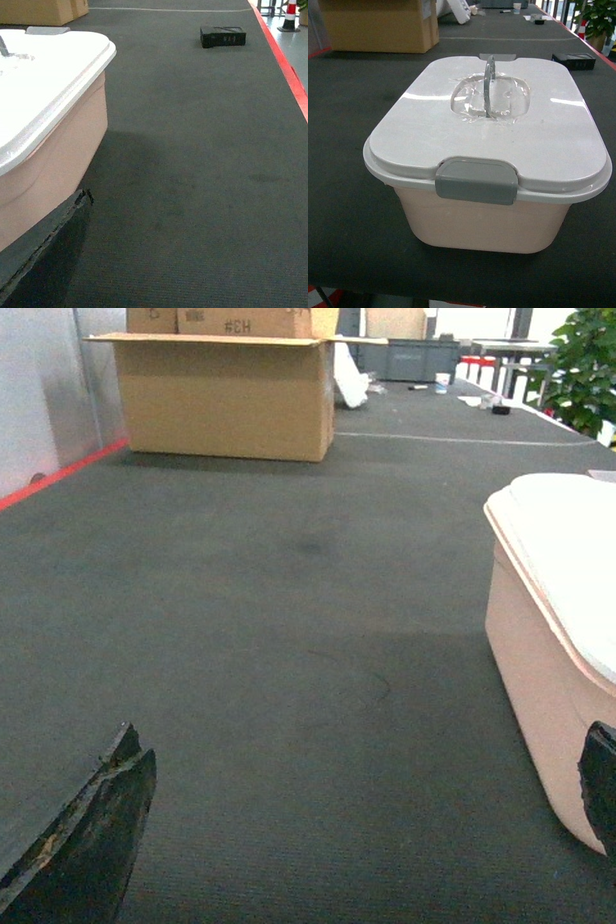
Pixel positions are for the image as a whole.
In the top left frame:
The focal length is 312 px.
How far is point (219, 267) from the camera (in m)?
0.320
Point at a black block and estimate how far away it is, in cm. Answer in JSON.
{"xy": [222, 37], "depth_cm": 95.9}
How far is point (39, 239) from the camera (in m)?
0.077
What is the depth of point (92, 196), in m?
0.404
